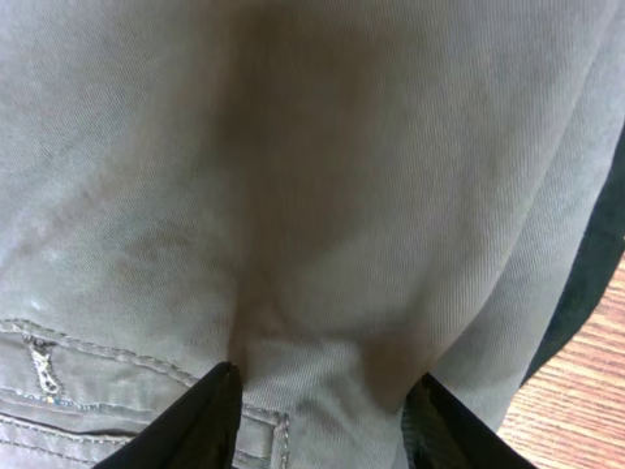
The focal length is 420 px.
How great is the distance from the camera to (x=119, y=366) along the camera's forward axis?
10.8cm

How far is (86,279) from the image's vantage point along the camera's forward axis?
101mm

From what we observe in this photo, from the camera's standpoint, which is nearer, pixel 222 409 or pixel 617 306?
pixel 222 409

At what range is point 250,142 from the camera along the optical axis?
0.086 meters

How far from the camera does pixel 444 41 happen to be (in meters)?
0.071

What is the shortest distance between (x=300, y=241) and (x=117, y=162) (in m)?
0.042

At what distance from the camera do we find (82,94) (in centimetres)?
8.6

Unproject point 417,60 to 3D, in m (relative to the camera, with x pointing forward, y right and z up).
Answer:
(0.073, 0.018, 0.030)

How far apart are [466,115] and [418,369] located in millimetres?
56

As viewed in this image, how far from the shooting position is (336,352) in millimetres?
97

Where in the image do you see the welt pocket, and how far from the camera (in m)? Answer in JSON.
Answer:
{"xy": [51, 371], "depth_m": 0.111}

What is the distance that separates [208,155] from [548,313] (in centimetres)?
8.3

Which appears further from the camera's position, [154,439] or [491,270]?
[491,270]

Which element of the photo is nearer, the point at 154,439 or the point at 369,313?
the point at 154,439

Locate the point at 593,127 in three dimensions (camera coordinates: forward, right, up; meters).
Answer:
(0.076, 0.052, 0.020)

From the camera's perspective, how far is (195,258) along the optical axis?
0.098m

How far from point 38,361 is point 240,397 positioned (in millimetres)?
55

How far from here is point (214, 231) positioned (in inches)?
3.72
